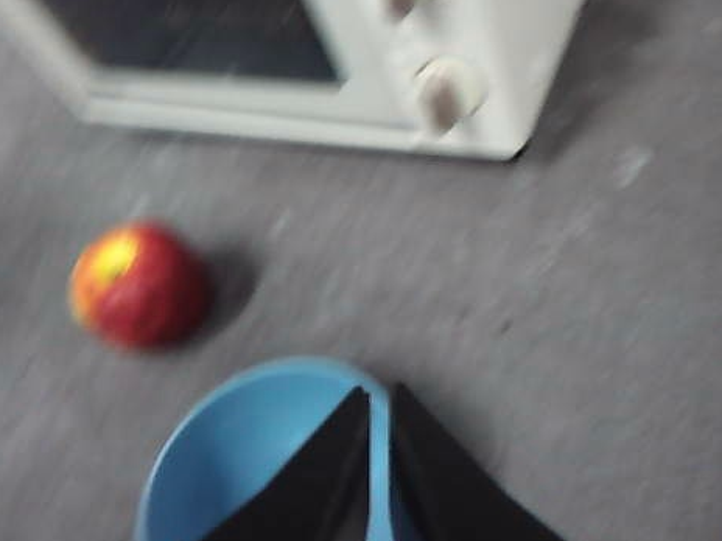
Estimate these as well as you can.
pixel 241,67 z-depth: 443 mm
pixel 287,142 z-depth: 509 mm
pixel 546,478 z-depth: 315 mm
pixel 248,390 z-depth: 331 mm
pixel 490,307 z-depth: 375 mm
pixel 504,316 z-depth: 369 mm
